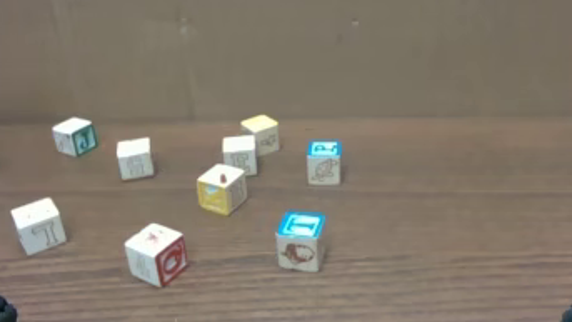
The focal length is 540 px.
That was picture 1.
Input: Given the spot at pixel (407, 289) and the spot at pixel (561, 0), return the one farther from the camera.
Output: the spot at pixel (561, 0)
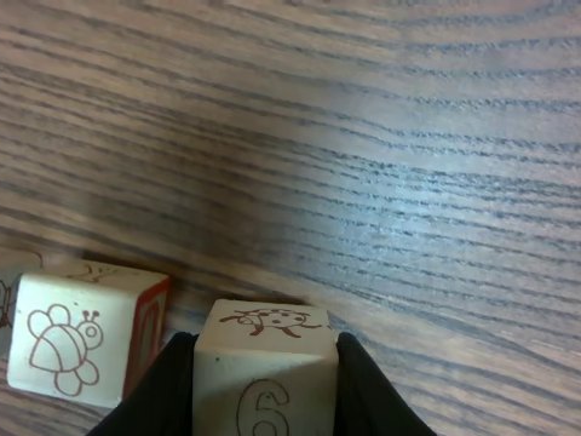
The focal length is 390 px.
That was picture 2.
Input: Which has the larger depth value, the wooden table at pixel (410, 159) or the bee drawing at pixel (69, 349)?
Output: It would be the wooden table.
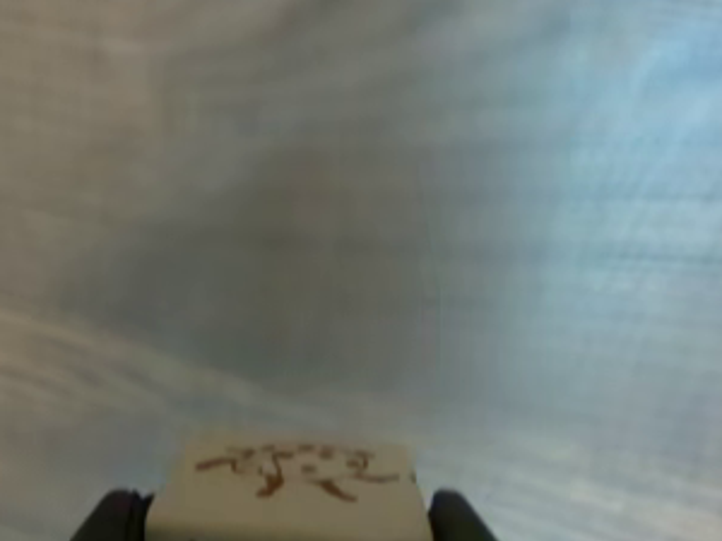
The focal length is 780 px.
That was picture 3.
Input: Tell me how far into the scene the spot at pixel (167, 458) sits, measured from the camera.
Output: The spot at pixel (167, 458) sits about 250 mm away.
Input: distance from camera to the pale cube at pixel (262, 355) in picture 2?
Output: Maybe 81 mm.
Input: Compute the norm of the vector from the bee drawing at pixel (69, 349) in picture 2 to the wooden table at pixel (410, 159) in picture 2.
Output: Roughly 107 mm in a straight line.
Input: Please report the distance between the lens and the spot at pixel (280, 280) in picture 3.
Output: Somewhere near 239 mm.
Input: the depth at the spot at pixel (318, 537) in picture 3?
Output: Roughly 81 mm from the viewpoint.
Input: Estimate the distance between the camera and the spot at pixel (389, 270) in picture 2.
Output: 122 mm.
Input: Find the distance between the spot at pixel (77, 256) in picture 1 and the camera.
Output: About 431 mm from the camera.
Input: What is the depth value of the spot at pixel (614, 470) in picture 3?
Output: Depth: 240 mm.
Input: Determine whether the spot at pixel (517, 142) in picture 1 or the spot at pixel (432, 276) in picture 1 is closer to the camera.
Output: The nearer one is the spot at pixel (432, 276) in picture 1.
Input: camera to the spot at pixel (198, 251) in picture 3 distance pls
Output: Approximately 239 mm.
